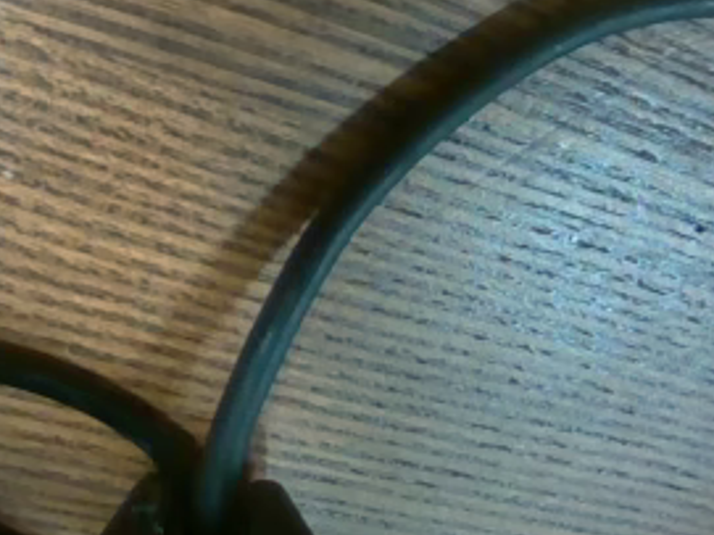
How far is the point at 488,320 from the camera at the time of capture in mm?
99

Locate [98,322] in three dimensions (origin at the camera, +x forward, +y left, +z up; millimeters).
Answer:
(84, 26, -6)

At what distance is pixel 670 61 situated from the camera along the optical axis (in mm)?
92

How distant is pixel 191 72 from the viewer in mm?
76

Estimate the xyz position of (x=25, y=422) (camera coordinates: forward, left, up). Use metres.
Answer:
(0.086, 0.035, -0.016)

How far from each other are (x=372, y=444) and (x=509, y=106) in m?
0.041

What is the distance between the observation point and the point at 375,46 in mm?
81

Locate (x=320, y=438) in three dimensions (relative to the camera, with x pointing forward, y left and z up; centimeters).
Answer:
(9.9, 0.5, -1.9)

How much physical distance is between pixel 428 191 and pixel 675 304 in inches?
1.44

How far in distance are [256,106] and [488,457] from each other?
5.4 centimetres

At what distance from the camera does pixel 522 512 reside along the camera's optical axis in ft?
0.375

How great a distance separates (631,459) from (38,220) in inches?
3.16

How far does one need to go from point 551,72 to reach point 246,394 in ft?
0.148

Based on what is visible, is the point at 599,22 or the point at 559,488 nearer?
the point at 599,22

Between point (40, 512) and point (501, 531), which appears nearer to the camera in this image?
point (40, 512)

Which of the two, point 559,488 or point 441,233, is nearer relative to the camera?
point 441,233

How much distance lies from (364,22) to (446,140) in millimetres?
15

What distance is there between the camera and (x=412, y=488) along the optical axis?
0.350 feet

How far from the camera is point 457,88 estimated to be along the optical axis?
8.5cm

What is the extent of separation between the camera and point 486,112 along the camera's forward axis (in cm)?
8.8

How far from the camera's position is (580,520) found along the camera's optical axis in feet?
0.388
